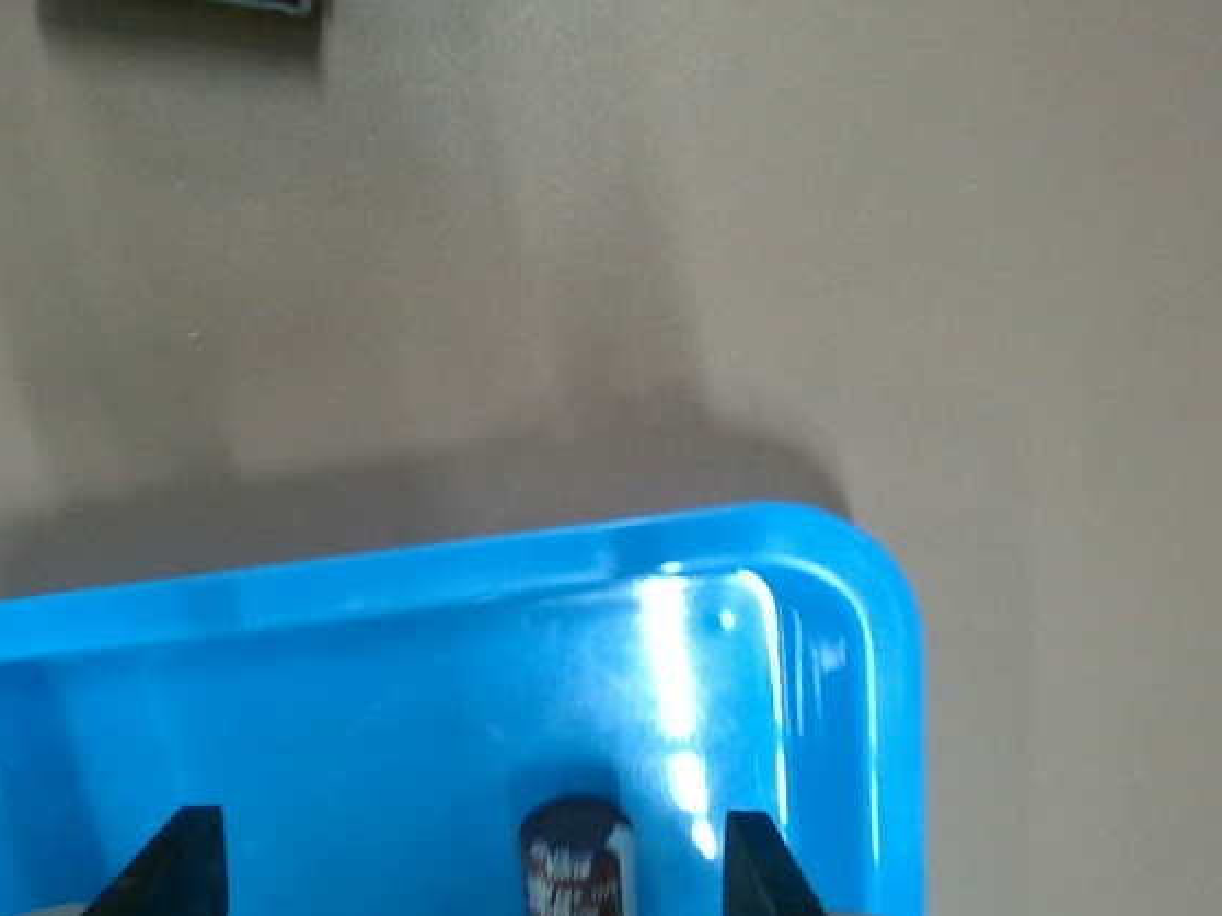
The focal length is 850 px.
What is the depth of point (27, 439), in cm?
20.8
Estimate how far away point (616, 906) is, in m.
0.210
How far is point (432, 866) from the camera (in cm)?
23.7
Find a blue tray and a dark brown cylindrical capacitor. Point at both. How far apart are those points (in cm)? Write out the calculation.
Blue tray: at (377, 711), depth ≈ 22.3 cm
Dark brown cylindrical capacitor: at (577, 842), depth ≈ 21.1 cm
Gap in the image plane ≈ 6.0 cm
Depth gap = 22.3 - 21.1 = 1.2 cm
Distance = √(gap in the image plane² + depth gap²) = √(6.0² + 1.2²) = 6.1 cm
